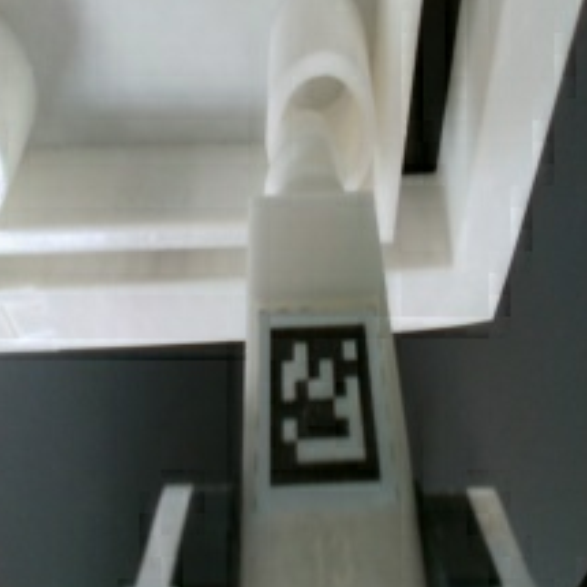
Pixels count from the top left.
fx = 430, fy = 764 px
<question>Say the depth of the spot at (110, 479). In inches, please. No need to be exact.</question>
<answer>11</answer>
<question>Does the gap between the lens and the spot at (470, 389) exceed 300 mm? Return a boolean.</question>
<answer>False</answer>
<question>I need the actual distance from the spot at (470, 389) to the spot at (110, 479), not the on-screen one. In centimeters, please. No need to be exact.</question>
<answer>22</answer>
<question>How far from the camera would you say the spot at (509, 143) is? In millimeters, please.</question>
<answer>131</answer>
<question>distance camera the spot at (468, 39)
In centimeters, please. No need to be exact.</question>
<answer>14</answer>
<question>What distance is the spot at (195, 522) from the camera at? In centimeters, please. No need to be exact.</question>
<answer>8</answer>
